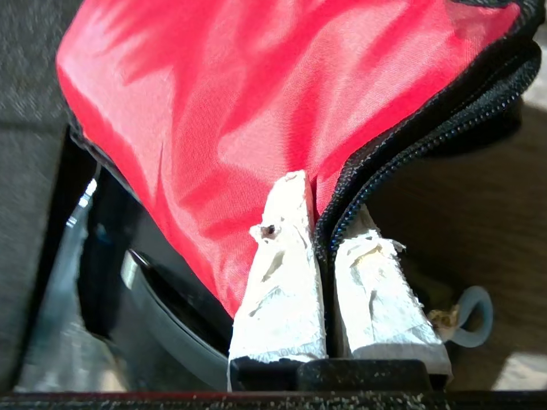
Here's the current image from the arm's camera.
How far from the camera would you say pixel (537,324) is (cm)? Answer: From the viewpoint of this photo, pixel (537,324) is 26.2 cm away.
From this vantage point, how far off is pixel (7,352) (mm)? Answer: The depth of pixel (7,352) is 680 mm.
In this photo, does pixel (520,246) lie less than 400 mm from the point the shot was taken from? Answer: yep
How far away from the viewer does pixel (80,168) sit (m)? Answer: Along the camera's viewing axis, pixel (80,168) is 0.646 m out.
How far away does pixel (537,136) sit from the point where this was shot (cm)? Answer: In camera coordinates, pixel (537,136) has a depth of 26.5 cm.
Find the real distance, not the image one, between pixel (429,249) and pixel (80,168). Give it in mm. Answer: In the real scene, pixel (429,249) and pixel (80,168) are separated by 588 mm, point to point.
